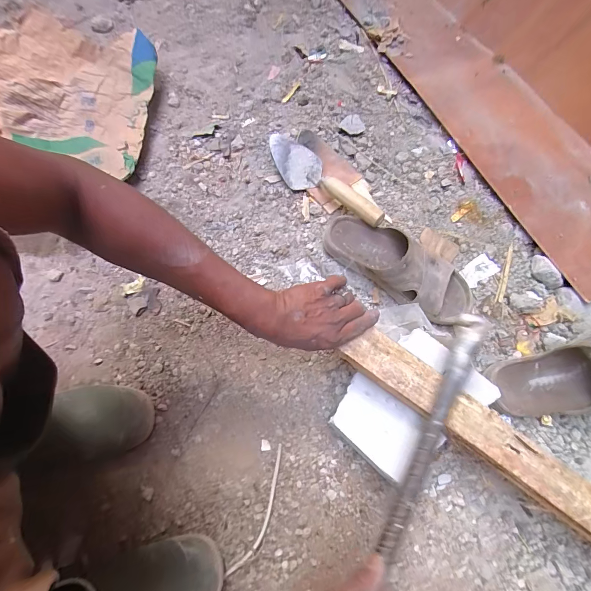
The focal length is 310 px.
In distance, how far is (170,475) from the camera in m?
0.466

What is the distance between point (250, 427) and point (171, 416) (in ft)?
0.418

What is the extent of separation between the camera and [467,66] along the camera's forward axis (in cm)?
67.9

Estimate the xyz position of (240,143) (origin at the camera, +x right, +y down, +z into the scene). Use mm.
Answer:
(-118, -329, 672)

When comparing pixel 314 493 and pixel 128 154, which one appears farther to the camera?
pixel 128 154

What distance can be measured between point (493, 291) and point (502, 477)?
0.968ft

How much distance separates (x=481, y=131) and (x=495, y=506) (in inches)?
26.42

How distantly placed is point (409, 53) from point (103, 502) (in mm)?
1029

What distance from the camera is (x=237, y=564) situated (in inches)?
16.97

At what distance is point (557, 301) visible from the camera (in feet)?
1.750

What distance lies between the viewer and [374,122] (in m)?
0.673

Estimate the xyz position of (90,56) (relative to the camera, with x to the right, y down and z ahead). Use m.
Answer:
(-0.439, -0.511, 0.664)

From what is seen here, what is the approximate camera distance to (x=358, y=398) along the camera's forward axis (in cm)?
44.3

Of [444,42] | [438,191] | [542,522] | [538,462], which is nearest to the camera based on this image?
[538,462]

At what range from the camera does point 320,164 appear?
62.6cm

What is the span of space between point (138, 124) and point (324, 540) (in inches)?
31.97

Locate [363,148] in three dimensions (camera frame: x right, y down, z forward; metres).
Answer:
(0.141, -0.306, 0.646)

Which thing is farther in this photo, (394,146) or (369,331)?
(394,146)

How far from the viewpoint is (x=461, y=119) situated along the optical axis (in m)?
0.641

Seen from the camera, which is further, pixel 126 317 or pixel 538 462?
pixel 126 317

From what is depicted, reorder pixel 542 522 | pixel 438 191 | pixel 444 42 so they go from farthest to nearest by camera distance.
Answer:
pixel 444 42, pixel 438 191, pixel 542 522

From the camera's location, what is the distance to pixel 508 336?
1.740 ft

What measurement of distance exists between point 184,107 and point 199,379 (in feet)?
1.973
